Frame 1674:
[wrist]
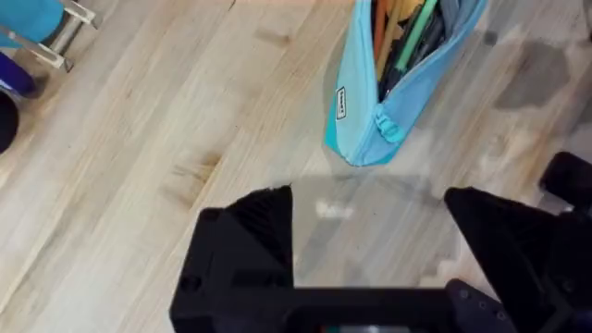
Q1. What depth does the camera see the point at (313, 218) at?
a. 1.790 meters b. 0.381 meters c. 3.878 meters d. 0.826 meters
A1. b.

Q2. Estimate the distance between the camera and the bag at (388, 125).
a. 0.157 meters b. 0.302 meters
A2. b.

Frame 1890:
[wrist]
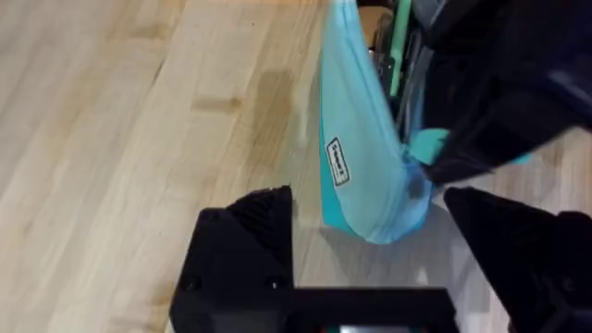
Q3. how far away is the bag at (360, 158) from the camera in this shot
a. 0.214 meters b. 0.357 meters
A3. a.

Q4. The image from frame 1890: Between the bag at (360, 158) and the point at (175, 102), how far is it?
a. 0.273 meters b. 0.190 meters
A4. b.

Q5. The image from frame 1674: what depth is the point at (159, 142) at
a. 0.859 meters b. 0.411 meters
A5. b.

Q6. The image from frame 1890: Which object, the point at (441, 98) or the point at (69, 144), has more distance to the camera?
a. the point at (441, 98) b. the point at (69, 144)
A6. b.

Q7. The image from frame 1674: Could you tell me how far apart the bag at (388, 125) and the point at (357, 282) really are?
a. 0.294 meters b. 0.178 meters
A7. b.

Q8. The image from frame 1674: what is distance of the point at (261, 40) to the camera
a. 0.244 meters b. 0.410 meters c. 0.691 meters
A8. b.

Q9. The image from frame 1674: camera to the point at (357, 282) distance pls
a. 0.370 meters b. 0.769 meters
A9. a.

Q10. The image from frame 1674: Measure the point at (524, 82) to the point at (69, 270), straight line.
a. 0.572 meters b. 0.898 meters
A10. a.

